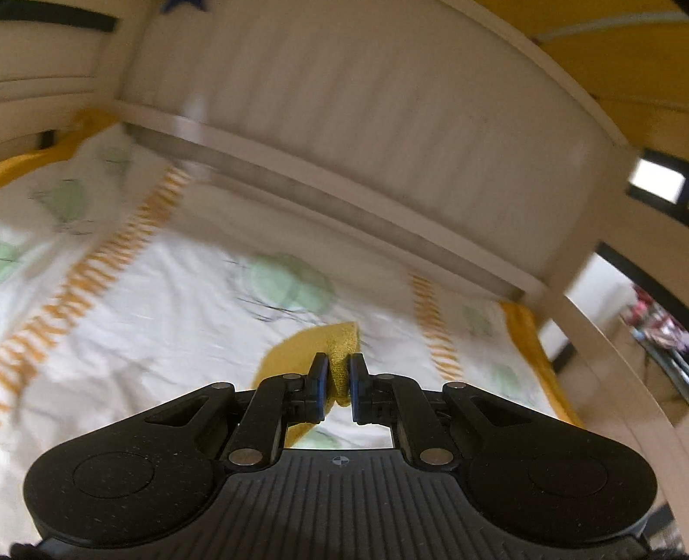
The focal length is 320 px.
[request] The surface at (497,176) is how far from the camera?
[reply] around 38.6 in
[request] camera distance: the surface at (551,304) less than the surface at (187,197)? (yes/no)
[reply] no
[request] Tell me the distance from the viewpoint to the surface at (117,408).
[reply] around 12.6 in
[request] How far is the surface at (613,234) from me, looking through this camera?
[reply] around 33.8 in
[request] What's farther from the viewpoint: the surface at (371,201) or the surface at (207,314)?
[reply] the surface at (371,201)
